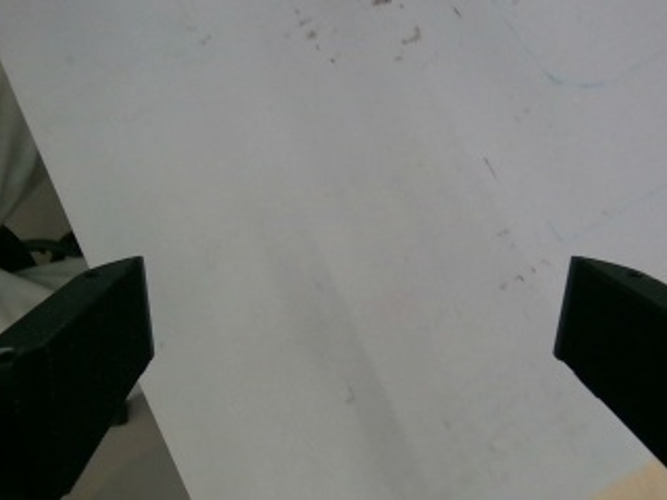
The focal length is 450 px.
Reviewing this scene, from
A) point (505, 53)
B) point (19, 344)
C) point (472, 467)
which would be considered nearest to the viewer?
point (19, 344)

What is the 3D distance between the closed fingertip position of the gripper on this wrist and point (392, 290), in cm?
15.1

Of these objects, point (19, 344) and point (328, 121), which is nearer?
point (19, 344)

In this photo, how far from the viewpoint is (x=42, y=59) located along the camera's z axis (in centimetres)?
27.8

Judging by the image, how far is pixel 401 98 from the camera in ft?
0.92

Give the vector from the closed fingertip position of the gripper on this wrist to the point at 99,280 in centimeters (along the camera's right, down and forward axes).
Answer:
(-4.6, -0.1, -3.2)

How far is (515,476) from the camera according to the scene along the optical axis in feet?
0.80

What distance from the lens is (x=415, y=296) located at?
0.851 feet

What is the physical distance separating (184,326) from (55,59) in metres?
0.19

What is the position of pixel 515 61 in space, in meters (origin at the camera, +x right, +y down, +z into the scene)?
(0.115, -0.119, 0.290)

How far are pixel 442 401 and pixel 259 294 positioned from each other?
0.12 meters

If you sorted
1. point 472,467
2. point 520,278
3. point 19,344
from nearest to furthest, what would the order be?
point 19,344, point 472,467, point 520,278

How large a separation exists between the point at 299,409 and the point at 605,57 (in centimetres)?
28.6

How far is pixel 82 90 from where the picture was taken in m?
0.28

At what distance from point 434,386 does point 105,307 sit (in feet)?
0.68

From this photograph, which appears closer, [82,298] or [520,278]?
[82,298]

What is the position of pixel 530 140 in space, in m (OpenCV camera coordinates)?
(0.119, -0.067, 0.280)

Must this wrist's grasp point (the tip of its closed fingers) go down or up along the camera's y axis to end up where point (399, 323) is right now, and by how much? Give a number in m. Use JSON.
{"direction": "down", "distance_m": 0.035}

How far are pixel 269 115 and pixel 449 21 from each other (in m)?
0.13

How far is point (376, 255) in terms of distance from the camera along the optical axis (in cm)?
26.3

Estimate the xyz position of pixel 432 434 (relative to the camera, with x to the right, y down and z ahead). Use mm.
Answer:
(53, 99, 246)

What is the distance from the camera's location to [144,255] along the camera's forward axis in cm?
25.8

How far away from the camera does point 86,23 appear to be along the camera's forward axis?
11.14 inches

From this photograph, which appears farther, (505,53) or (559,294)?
(505,53)

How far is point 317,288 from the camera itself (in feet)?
0.85

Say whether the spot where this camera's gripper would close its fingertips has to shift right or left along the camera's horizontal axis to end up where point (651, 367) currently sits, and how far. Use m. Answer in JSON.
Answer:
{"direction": "right", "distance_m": 0.049}

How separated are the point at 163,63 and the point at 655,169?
30.8 cm
